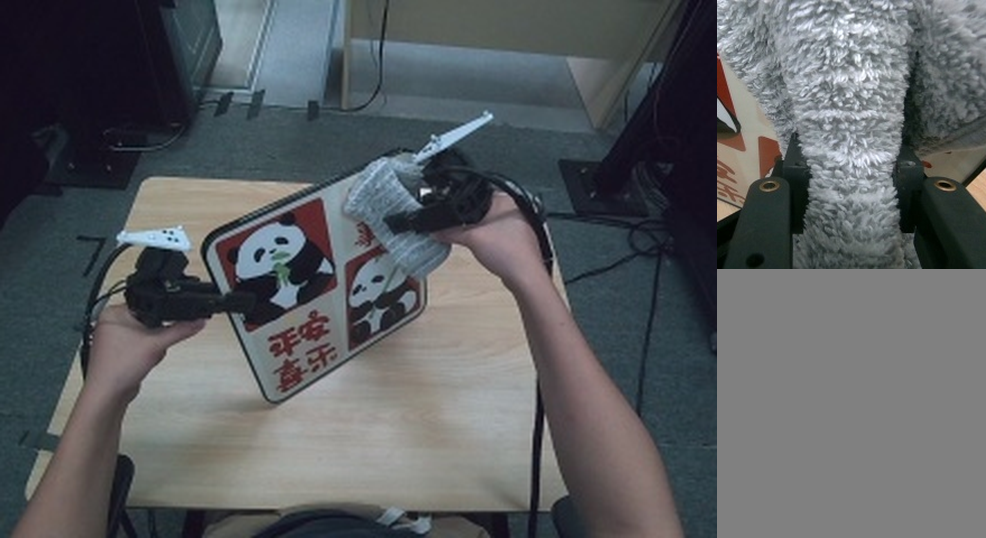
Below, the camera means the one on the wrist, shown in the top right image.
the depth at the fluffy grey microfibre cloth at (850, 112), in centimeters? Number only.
7.1
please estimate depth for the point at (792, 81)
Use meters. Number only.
0.072
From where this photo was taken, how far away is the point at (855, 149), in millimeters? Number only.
74
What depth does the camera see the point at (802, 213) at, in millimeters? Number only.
78
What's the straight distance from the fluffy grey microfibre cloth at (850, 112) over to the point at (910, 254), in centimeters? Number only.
5.3
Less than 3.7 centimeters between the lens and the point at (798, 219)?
no
